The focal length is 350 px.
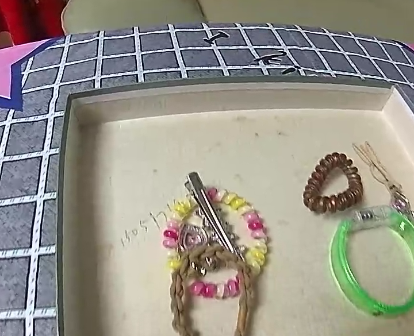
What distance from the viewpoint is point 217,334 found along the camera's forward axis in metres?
0.18

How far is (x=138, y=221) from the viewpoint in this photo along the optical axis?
21.8cm

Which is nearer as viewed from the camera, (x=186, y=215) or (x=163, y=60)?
(x=186, y=215)

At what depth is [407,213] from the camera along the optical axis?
9.34 inches

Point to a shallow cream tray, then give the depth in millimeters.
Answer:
(91, 252), 202 millimeters

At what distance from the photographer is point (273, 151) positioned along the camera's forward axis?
26.7 cm

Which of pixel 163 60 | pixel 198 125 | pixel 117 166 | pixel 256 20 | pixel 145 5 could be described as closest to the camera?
pixel 117 166

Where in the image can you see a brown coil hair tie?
(333, 191)

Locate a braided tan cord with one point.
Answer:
(215, 314)

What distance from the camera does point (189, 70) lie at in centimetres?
32.7

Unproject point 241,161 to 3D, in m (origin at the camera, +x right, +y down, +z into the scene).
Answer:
(0.025, -0.005, 0.257)

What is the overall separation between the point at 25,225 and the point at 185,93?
152 millimetres

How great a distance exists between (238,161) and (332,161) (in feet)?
0.22

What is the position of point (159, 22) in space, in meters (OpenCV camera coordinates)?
(-0.068, -0.239, 0.540)

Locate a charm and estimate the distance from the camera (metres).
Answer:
(388, 182), 0.262 metres

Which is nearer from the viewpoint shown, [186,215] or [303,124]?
[186,215]

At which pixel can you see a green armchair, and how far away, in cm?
(264,5), 70.0 cm

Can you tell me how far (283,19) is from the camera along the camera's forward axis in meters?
0.66

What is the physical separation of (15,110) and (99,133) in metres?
0.10

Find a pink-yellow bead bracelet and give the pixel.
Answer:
(215, 243)

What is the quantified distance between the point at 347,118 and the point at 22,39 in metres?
0.67

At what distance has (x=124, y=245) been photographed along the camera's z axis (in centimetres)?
20.7

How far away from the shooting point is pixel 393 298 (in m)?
0.20
